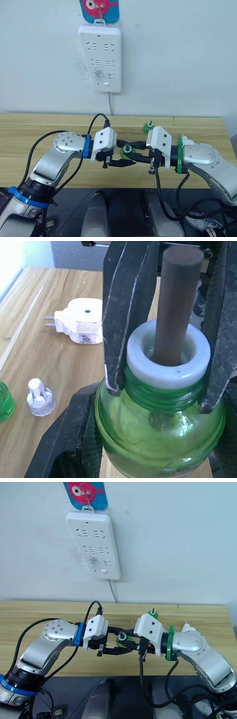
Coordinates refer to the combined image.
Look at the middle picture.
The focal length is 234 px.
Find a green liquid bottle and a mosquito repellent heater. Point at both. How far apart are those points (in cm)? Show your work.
Green liquid bottle: at (160, 426), depth ≈ 6.5 cm
Mosquito repellent heater: at (82, 320), depth ≈ 30.7 cm
Gap across the image ≈ 11.3 cm
Depth gap = 30.7 - 6.5 = 24.2 cm
Distance = √(gap across the image² + depth gap²) = √(11.3² + 24.2²) = 26.7 cm
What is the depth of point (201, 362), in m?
0.057
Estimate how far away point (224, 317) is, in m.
0.061
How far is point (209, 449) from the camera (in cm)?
7.0
